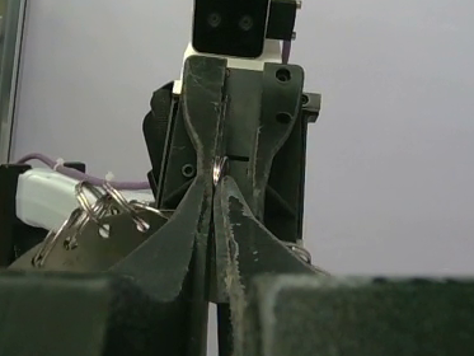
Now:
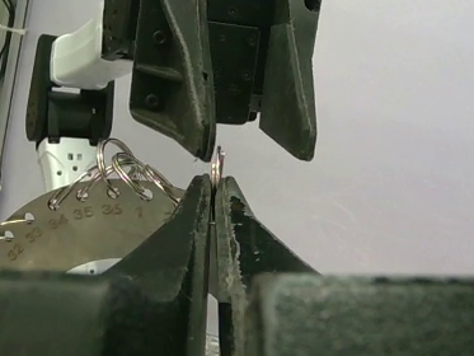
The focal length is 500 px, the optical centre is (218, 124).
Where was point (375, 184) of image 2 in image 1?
[374, 274]
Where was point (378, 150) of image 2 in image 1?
[370, 238]
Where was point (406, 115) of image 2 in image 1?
[391, 198]
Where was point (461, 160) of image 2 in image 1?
[457, 237]
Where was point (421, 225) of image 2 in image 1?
hidden
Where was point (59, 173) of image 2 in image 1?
hidden
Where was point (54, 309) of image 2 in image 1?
on the gripper
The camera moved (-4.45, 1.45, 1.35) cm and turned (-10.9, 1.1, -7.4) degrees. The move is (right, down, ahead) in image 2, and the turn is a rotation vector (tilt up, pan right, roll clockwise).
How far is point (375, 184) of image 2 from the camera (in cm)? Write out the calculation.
Same point in image 1: (374, 274)
Lens distortion: small
With the camera's turn undone = (374, 274) rotated by (10.9, -1.1, 7.4) degrees = (344, 192)
Parallax in x = 344 − 375 = -31 px
Pixels from centre = 344 − 218 = 126 px
Depth = (focal length × move right − pixels from centre × move ahead) / parallax = (500 × (-4.45) − 126 × 1.35) / (-31) = (-2225 − 170.1) / (-31) = -2395.1 / (-31) = 77.3 cm
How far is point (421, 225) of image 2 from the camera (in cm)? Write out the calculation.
Same point in image 1: hidden, so can't triangulate
Estimated depth ≈ 78.9 cm
